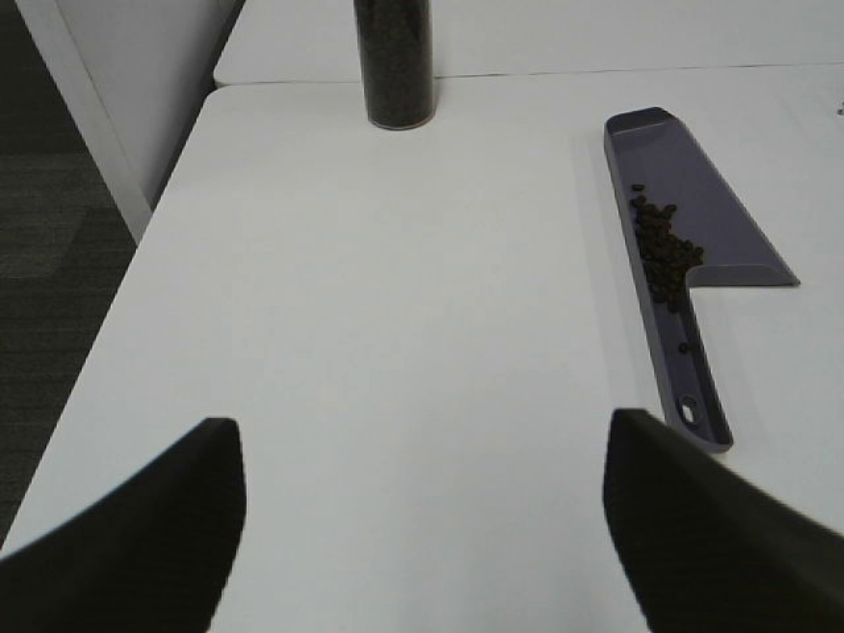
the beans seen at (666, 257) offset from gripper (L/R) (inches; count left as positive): -7.4
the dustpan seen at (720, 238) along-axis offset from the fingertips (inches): 14.7
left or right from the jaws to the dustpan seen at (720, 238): right
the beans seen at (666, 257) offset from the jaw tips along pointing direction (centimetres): 35.4
